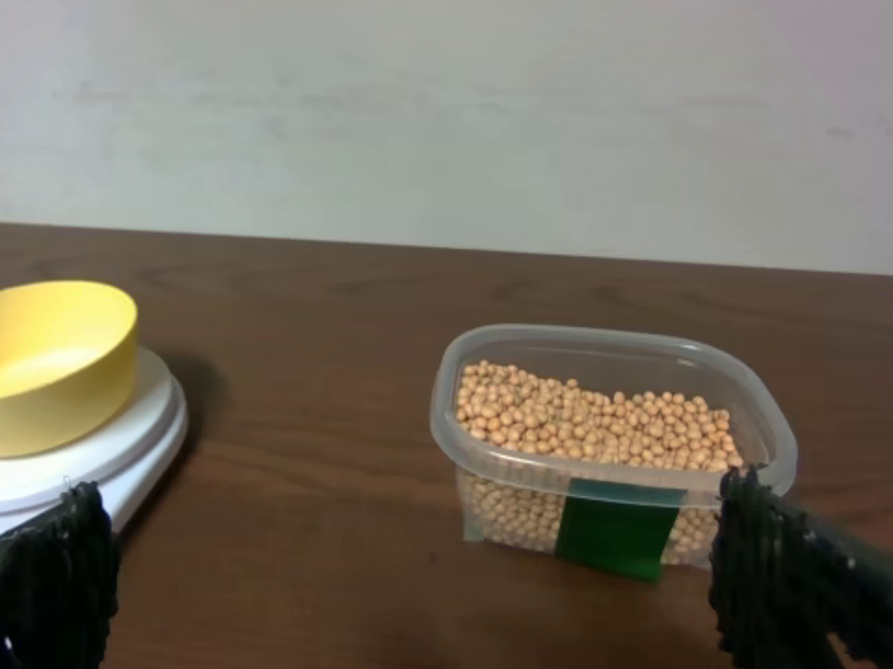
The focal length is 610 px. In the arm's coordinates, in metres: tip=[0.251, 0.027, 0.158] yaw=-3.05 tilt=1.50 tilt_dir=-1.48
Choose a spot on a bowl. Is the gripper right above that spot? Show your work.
Bowl: at (10, 370)
Going straight down, the gripper lands: below the picture
Gap right in the picture ~ -0.231 m
Gap up in the picture ~ 0.225 m
Picture right, in the arm's axes = (cos(yaw), sin(yaw)) = (cos(-3.05), sin(-3.05)) = (-0.996, -0.091)
Picture up, in the arm's axes = (-sin(yaw), cos(yaw)) = (0.091, -0.996)
Move = gap right * picture right + gap up * picture up = -0.231 * (-0.996, -0.091) + 0.225 * (0.091, -0.996) = (0.251, -0.203) m
Target = tip + move = (0.251, 0.027) + (0.251, -0.203) = (0.502, -0.176) m
Length of the move = sqrt(0.251**2 + (-0.203)**2) = 0.323 m
Lined up (within 0.02 m)? 0.323 >= 0.02, so no
